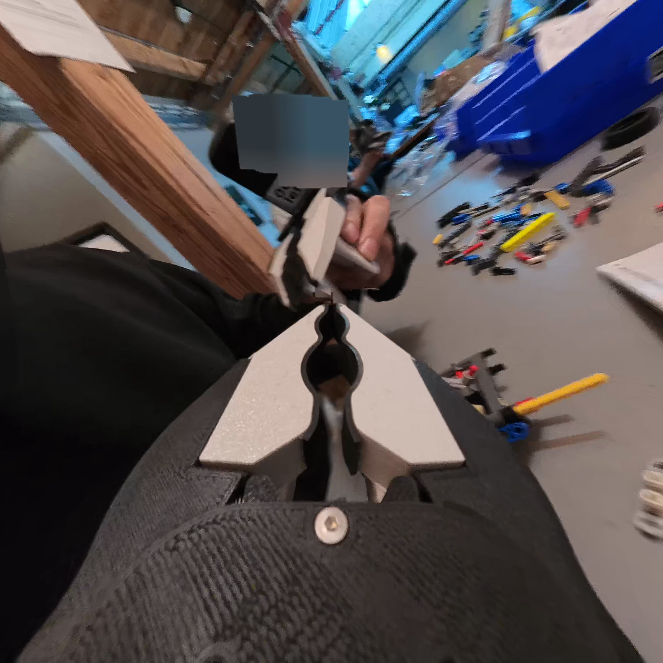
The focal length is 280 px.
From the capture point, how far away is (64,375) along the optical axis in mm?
213

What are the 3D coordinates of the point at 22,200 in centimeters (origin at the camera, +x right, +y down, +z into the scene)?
(-287.7, -122.2, 258.8)

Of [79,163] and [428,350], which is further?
[79,163]

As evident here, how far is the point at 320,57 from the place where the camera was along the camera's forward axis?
468.9 cm

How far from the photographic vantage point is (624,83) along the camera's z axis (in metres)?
0.33

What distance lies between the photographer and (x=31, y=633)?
0.14 meters

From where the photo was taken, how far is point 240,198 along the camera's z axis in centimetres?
451.7

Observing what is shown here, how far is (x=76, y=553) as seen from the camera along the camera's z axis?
0.16 metres

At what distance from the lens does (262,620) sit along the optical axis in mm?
40

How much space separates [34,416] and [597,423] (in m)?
0.34

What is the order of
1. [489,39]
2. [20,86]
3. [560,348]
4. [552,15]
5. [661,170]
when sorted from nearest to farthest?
[560,348]
[661,170]
[20,86]
[489,39]
[552,15]

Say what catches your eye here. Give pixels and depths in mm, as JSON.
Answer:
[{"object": "part-built grey Lego assembly", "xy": [481, 387], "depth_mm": 182}, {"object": "yellow axle", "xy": [560, 393], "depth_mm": 134}]

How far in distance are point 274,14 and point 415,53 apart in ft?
8.26

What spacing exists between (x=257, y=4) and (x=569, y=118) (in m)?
5.28

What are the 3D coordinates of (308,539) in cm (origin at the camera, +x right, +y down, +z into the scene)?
(-0.4, 3.6, 4.8)

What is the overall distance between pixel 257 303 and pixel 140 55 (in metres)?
4.42

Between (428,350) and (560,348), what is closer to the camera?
(560,348)

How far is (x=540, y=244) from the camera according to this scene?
0.26 m
